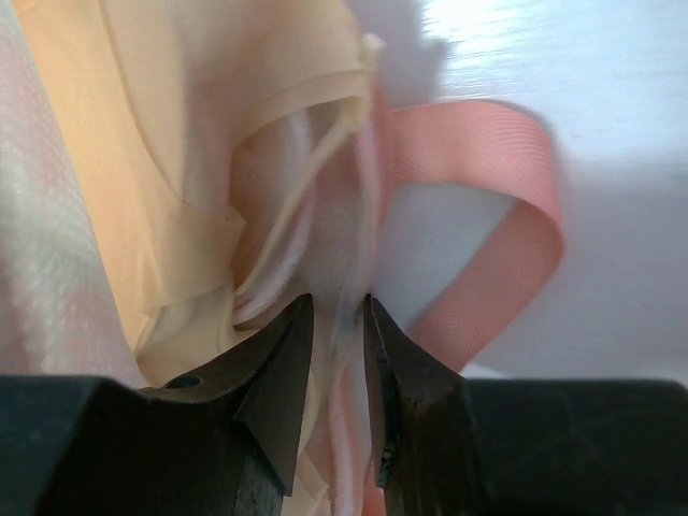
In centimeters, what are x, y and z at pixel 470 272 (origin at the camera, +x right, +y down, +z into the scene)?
(3.4, 0.5, 12.3)

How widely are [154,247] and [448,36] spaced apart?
0.361 ft

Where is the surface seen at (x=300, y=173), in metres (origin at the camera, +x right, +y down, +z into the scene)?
(-0.015, -0.023, 0.119)

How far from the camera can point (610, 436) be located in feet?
0.102

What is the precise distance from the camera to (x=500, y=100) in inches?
4.01

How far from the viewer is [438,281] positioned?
0.130 meters

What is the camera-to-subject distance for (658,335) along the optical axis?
108 mm

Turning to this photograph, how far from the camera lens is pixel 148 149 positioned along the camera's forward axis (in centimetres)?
12.9

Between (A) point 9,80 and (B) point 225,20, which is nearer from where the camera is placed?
(B) point 225,20

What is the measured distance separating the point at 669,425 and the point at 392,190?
0.312ft

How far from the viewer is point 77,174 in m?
0.149

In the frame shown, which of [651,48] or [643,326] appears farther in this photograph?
[643,326]

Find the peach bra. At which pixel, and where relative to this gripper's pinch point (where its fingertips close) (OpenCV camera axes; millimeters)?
(129,118), offset (-63, -61, -21)

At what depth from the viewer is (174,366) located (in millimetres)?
165

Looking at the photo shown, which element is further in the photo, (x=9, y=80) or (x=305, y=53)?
(x=9, y=80)

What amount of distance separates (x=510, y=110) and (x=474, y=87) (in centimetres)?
1.0

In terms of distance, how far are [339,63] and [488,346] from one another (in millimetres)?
91

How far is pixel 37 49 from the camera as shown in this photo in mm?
136
